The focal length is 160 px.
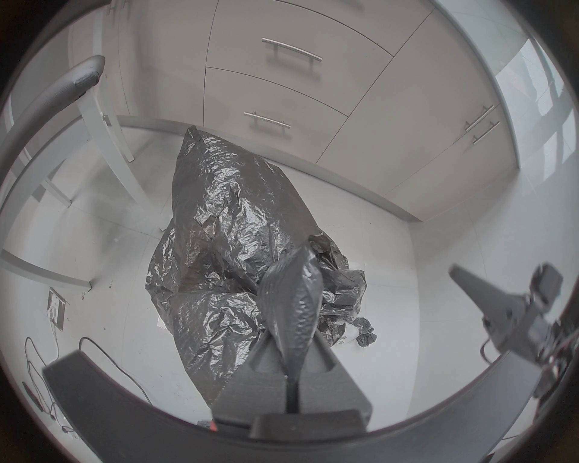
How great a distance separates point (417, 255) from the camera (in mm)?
776

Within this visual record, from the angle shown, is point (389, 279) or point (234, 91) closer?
point (234, 91)

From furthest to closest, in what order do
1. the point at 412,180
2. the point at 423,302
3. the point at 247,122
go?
1. the point at 423,302
2. the point at 412,180
3. the point at 247,122

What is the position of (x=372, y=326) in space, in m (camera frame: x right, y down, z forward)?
(0.341, 0.389, 0.536)

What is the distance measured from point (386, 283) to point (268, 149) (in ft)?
2.633

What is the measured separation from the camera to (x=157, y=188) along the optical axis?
1.395ft

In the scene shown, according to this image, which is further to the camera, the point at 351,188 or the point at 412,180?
the point at 351,188

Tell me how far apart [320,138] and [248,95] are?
0.274m

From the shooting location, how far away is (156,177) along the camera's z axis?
433 millimetres

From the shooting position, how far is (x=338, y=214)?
0.670 m

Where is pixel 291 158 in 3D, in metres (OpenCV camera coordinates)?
(0.008, -0.316, 0.633)

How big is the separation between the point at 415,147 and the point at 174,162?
89.0 centimetres

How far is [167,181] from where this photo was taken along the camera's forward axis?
1.470ft

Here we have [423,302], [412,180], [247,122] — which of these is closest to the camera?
[247,122]

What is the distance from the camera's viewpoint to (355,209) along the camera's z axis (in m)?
0.724

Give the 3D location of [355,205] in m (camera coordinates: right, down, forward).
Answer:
(0.323, -0.131, 0.735)

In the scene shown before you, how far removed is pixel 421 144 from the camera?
405mm

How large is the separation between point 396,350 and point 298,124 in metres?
1.020

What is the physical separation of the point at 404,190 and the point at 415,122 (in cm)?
34.8

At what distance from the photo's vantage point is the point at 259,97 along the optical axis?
1.222 feet

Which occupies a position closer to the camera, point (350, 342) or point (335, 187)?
point (350, 342)

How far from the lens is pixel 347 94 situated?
0.334 m

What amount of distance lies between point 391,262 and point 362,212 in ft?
0.967
